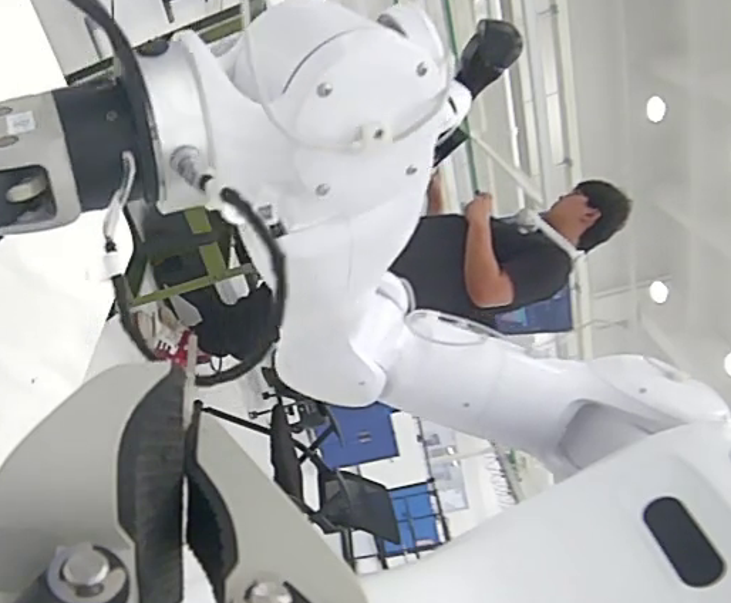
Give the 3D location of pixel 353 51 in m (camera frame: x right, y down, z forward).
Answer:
(-0.006, -0.104, 0.312)

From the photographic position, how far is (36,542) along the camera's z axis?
0.09 m

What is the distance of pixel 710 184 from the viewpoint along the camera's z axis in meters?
5.85

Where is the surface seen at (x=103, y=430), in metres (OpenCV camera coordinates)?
(-0.040, 0.019, 0.100)

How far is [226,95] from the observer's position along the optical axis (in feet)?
1.01

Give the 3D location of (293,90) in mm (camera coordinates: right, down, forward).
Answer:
(-31, -90, 310)

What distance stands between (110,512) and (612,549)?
0.41 m

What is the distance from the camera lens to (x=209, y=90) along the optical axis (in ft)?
1.00

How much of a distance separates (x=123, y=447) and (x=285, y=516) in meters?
0.03

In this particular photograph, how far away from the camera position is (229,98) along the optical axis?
308 mm

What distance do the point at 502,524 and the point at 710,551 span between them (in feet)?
0.45

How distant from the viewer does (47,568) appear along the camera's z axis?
0.260 ft

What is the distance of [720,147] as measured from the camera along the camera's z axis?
5.73m

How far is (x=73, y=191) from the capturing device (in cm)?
29.5

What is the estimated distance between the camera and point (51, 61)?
71.8 centimetres
